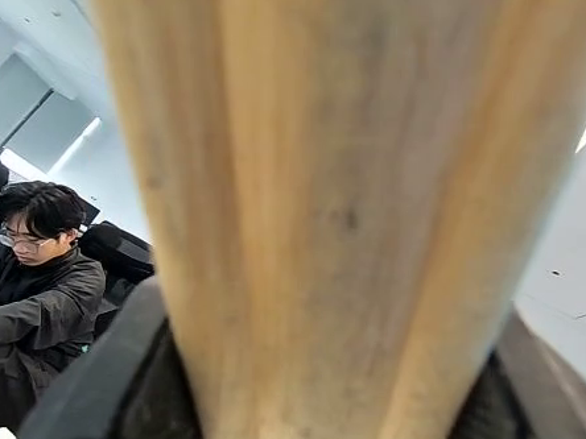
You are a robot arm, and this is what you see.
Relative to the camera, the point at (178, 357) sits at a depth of 65 mm.
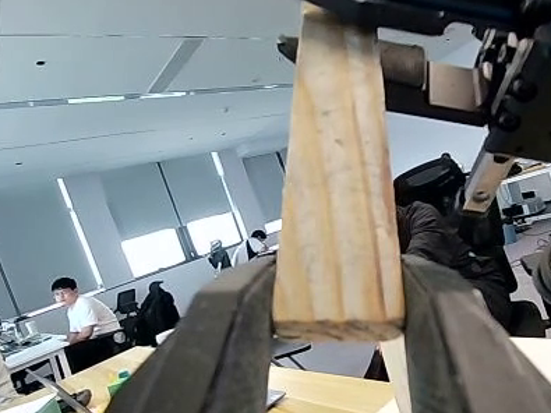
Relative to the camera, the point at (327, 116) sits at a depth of 120 mm.
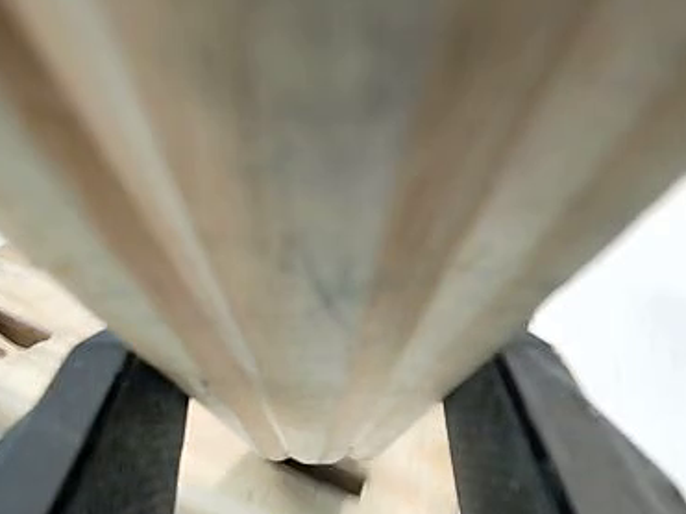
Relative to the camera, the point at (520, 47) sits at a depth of 42 mm.
